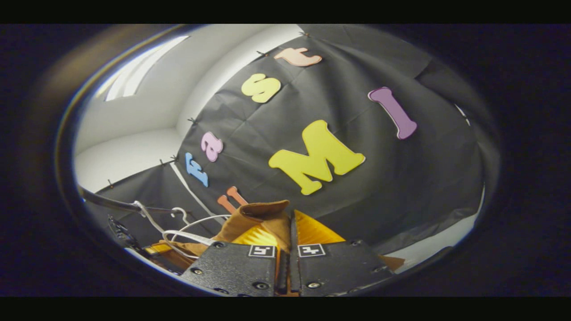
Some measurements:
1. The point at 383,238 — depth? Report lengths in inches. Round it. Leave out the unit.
23
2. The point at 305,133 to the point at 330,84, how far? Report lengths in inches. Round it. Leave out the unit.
11
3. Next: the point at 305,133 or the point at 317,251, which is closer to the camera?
point at 317,251
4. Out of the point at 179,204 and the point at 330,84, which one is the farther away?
point at 179,204
